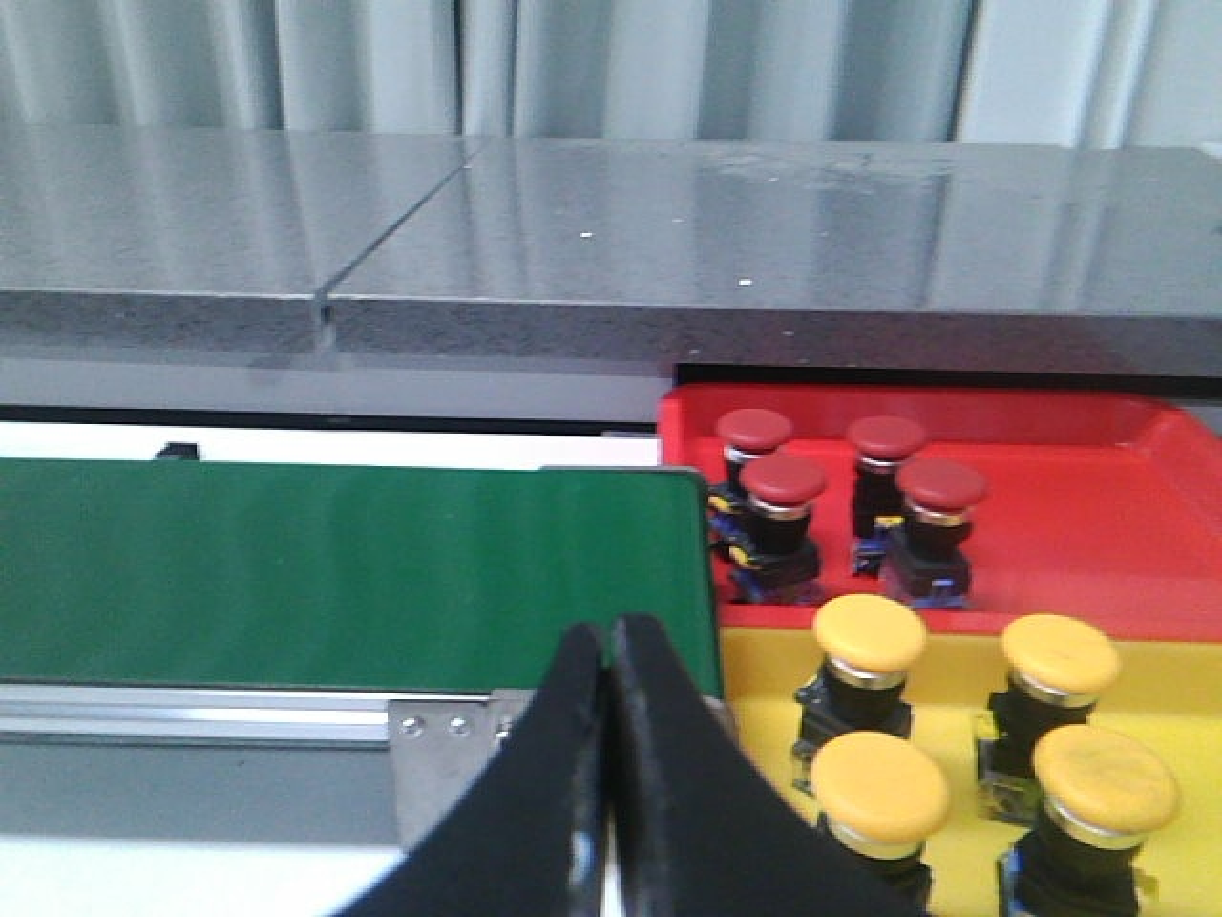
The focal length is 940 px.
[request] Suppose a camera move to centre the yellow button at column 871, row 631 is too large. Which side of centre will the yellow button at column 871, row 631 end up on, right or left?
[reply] Left.
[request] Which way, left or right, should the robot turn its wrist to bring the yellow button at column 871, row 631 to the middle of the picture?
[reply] Right.
